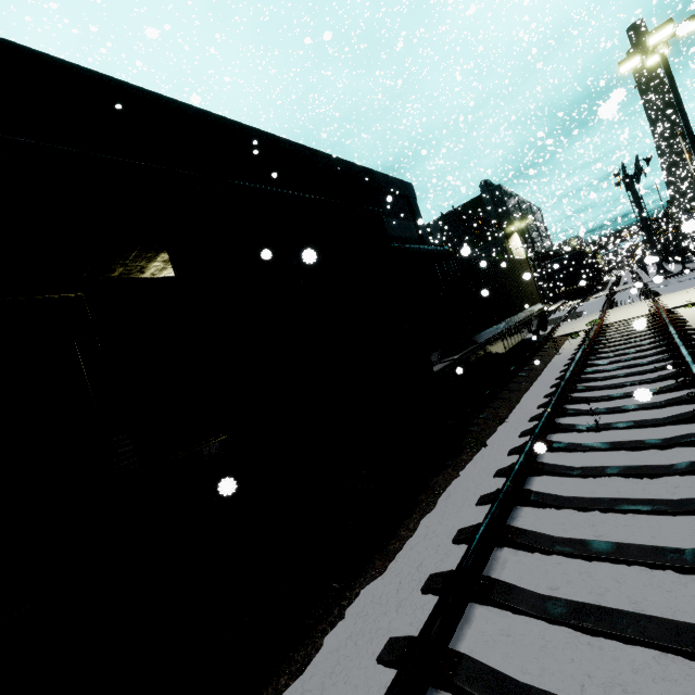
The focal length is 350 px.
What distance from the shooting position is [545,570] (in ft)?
10.2

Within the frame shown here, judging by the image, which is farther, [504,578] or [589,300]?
[589,300]

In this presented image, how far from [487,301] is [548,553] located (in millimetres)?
9537

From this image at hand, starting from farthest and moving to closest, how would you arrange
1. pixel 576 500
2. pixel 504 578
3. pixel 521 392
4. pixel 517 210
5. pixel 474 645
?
pixel 517 210 > pixel 521 392 > pixel 576 500 > pixel 504 578 > pixel 474 645

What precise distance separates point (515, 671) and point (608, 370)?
8110mm

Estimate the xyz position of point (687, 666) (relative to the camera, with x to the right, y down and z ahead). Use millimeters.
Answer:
(2044, 1913, 2086)

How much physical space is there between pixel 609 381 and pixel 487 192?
37141mm

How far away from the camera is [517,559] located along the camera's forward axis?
132 inches

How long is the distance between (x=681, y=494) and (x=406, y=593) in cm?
294

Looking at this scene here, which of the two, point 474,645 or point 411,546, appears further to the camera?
point 411,546

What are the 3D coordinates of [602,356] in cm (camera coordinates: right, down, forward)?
(717, 26, 978)

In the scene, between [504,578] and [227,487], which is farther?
[504,578]

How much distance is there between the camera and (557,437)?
5719 mm

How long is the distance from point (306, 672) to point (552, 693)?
1984 mm

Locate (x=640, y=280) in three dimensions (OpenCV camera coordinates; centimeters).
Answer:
(2808, -641, 3334)

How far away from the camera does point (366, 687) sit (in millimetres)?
2602

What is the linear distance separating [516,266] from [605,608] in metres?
15.8

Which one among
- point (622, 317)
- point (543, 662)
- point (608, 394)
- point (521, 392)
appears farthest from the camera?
point (622, 317)

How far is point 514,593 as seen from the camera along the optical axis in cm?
289

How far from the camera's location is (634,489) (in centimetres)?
383

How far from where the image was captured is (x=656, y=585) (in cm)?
264

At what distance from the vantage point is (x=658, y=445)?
175 inches

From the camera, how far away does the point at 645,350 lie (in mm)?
9070
